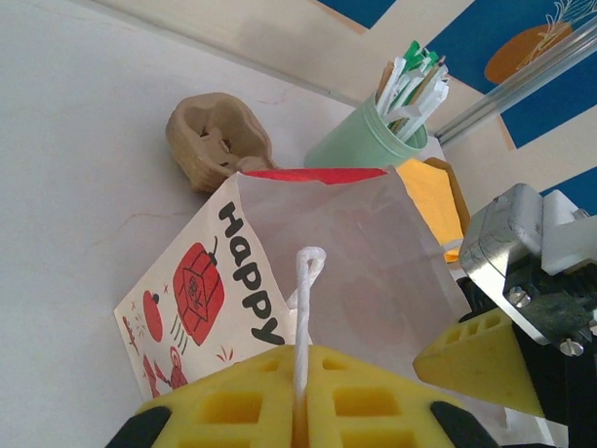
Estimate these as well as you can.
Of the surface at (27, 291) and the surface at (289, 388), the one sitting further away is the surface at (27, 291).
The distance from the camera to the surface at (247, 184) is 7.1 in.
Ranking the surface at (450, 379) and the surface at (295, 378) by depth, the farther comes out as the surface at (450, 379).
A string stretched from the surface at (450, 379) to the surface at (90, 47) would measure 20.6 in.
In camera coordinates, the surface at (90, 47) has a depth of 18.3 in.
